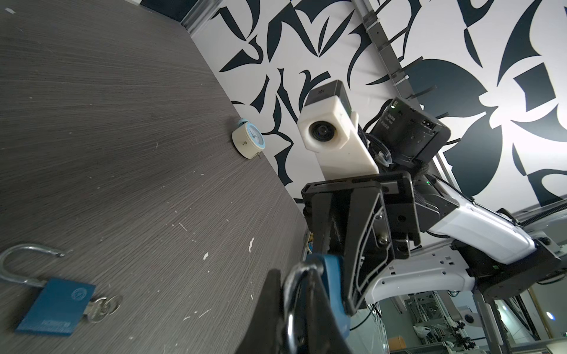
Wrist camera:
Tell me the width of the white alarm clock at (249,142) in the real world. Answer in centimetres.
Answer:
8.1 cm
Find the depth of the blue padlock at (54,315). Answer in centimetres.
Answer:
16.7 cm
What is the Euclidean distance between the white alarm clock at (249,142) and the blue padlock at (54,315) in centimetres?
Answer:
39.8 cm
